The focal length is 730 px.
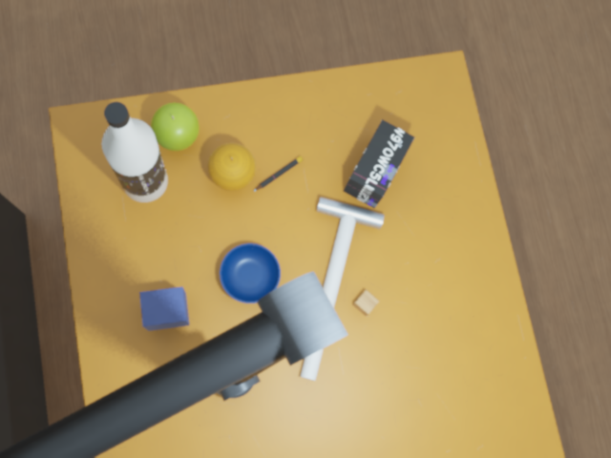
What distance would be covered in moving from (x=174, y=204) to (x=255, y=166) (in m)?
0.151

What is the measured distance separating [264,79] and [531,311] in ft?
3.364

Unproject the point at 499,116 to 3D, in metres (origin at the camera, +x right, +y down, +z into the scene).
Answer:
(0.535, -0.309, 2.014)

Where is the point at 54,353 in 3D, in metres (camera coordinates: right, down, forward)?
(-0.612, 0.304, 1.764)

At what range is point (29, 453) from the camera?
0.617 metres

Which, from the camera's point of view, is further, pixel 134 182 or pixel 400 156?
pixel 400 156

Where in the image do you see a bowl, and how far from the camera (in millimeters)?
(249, 273), 1190 millimeters

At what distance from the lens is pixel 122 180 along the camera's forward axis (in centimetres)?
109.9

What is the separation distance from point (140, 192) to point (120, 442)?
0.583 meters

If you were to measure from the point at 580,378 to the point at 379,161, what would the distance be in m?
1.033

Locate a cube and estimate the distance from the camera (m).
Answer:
(366,302), 1.172 m

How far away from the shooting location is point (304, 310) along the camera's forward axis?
0.595 m

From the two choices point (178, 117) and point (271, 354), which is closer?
point (271, 354)

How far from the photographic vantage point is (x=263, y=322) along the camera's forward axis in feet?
1.993

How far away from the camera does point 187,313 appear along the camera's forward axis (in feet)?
3.761

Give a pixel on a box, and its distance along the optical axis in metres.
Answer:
[379, 164], 1.175 metres

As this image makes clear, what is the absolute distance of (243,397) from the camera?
1150 millimetres

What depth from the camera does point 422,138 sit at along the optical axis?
1275 millimetres

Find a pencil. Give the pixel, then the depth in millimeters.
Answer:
(279, 173), 1228 millimeters

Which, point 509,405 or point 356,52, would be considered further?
point 356,52

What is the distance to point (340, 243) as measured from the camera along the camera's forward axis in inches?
47.01
